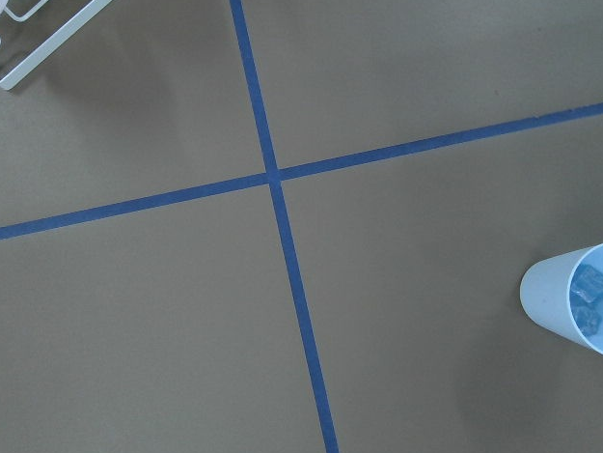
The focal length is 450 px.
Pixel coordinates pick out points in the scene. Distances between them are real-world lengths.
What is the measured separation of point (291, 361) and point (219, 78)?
0.800 ft

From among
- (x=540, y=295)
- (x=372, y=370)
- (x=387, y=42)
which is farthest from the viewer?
(x=387, y=42)

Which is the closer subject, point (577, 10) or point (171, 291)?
point (171, 291)

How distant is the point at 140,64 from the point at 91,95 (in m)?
0.05

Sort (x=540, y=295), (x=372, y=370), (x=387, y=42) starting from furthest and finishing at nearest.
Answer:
(x=387, y=42), (x=372, y=370), (x=540, y=295)

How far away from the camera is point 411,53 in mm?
390

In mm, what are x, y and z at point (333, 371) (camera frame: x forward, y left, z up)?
(364, -26, -118)

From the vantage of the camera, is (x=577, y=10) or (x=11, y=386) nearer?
(x=11, y=386)

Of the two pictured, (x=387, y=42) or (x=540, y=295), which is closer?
(x=540, y=295)

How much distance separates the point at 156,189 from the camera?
37.2 cm

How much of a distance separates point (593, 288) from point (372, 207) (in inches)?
7.12

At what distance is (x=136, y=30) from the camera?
1.258 feet

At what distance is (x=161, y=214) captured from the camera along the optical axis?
37.0 cm

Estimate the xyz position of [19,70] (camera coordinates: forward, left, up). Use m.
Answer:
(0.368, 0.232, 0.129)

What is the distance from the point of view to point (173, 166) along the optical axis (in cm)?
37.4

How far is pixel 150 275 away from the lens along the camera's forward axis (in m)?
0.37

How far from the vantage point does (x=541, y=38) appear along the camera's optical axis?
395mm

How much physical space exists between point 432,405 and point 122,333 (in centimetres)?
25.8

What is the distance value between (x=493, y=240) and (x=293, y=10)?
261 mm

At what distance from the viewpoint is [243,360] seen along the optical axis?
362mm

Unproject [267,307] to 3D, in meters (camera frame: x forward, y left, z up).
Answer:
(0.367, 0.028, -0.066)

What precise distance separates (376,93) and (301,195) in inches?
4.32

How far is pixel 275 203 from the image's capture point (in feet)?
1.23
